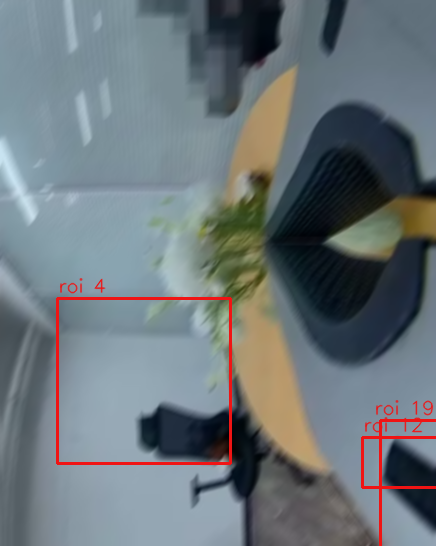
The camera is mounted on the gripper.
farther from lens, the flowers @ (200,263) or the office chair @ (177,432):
the office chair
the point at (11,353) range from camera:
2.02 m
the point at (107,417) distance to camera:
2.13 m
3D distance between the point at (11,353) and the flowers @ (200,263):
3.55 m
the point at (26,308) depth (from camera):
1.74 m
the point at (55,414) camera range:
1.94 m
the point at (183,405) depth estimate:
2.44 m
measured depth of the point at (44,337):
2.35 m
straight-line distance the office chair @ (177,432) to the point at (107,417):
1.30 m
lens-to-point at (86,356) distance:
2.40 m
